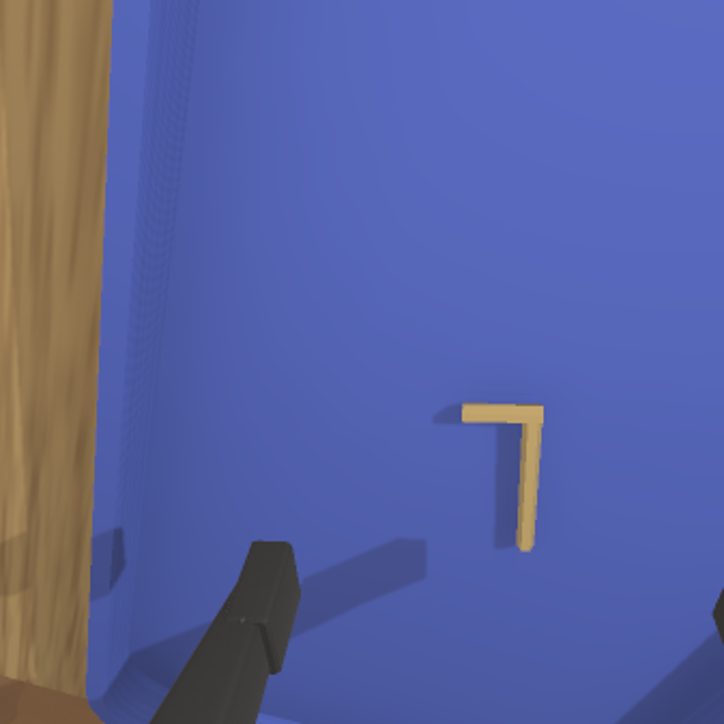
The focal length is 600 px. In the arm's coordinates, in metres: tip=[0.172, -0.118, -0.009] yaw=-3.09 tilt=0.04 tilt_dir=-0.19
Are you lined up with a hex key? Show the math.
Hex key: pixel (527, 456)
Spot straight below the gripper: (505, 435)
Error right in the image ≈ 0.005 m
Error up in the image ≈ -0.002 m
Image right, in the arm's axes = (cos(yaw), sin(yaw)) = (cos(-3.09), sin(-3.09)) = (-0.999, -0.052)
Image up, in the arm's axes = (-sin(yaw), cos(yaw)) = (0.052, -0.999)
Move = error right · image right + error up · image up = 0.005 · (-0.999, -0.052) + (-0.002) · (0.052, -0.999) = (-0.005, 0.002) m
Goal = tip + move = (0.172, -0.118) + (-0.005, 0.002) = (0.167, -0.116) m
Length of the move = √((-0.005)² + 0.002²) = 0.005 m
Lined up (within 0.02 m)? 0.005 < 0.02, so yes
